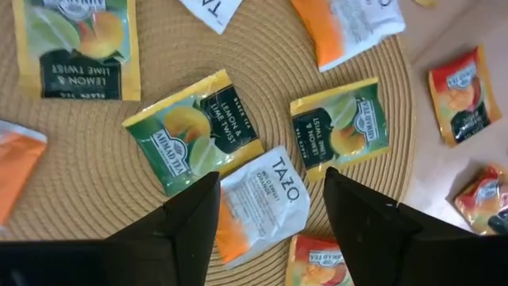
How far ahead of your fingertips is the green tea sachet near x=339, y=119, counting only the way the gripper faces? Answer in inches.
about 3.9 inches
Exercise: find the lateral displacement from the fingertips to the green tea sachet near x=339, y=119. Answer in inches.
right: 2.2 inches
